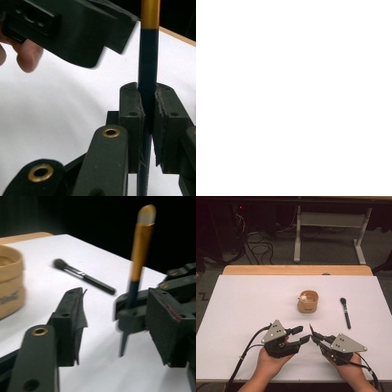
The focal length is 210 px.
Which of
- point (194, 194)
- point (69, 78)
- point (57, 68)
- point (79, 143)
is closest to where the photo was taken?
point (194, 194)

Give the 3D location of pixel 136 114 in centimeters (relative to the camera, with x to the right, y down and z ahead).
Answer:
(1.4, 0.6, 7.3)

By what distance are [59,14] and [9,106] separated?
189 millimetres

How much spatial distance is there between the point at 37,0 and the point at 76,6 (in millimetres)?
16

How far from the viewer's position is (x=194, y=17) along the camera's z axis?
1.281 meters

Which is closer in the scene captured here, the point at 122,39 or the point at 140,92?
the point at 140,92

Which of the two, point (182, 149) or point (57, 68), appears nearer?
point (182, 149)

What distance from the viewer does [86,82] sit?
297 mm

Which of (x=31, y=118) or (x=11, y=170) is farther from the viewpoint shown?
(x=31, y=118)

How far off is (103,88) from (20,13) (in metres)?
0.208

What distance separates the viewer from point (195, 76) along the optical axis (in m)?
0.339

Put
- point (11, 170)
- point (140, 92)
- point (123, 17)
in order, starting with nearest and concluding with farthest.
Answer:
point (140, 92), point (123, 17), point (11, 170)

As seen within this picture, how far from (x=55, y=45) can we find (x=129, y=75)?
0.818 feet

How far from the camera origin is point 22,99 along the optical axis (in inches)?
10.15

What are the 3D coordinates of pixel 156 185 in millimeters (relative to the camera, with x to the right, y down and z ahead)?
(49, 74, 170)

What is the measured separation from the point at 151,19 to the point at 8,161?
16.7 cm

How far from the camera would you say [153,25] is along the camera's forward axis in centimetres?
7.7

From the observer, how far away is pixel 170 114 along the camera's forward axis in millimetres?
71

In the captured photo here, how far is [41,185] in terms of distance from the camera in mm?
53

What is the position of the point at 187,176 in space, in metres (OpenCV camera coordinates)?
(0.030, 0.026, 0.067)

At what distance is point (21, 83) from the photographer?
0.284 metres

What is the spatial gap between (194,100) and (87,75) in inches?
6.29

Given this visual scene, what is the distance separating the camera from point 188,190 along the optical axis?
0.064 metres
